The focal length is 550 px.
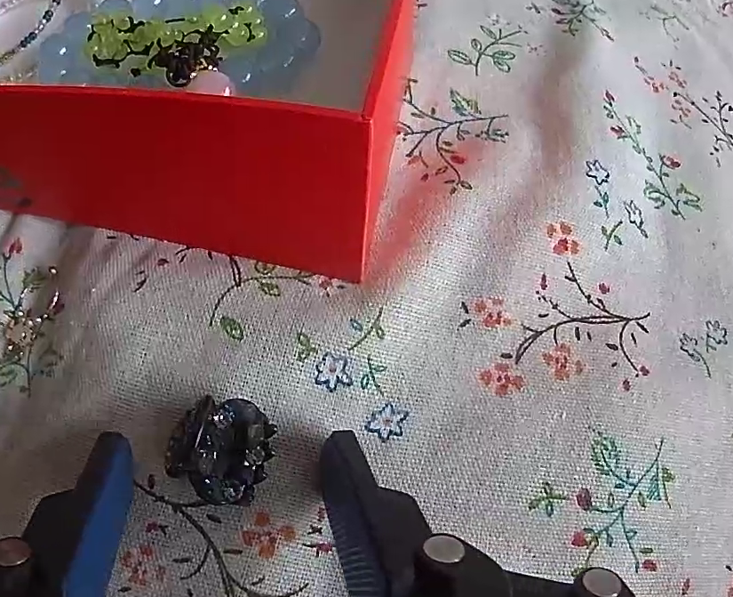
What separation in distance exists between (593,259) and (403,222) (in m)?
0.059

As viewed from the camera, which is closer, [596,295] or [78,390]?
[78,390]

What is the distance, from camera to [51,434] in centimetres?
11.5

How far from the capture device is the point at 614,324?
14.6 cm

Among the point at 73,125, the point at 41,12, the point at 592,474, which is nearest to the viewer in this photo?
the point at 73,125

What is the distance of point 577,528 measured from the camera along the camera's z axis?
0.389 feet

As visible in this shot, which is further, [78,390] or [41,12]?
[41,12]

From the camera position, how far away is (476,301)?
14.3 cm

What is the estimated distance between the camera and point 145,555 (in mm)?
103

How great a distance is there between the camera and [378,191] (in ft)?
0.429

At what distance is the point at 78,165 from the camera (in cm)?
11.8

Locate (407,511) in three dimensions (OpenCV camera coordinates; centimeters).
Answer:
(0.8, 3.6, 9.0)

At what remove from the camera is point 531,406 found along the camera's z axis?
0.133 meters

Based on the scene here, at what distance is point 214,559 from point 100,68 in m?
0.124

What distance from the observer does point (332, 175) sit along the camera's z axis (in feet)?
0.347

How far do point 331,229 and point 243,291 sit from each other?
1.19 inches

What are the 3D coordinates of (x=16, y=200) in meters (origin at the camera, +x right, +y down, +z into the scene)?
(-0.107, -0.032, 0.142)

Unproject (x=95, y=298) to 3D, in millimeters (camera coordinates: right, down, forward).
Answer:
(-72, 0, 133)

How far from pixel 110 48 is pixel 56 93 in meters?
0.036

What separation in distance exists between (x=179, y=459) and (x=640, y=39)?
25.3 centimetres

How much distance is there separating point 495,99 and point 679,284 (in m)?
0.088

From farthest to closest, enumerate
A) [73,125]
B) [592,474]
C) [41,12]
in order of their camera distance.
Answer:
[41,12]
[592,474]
[73,125]
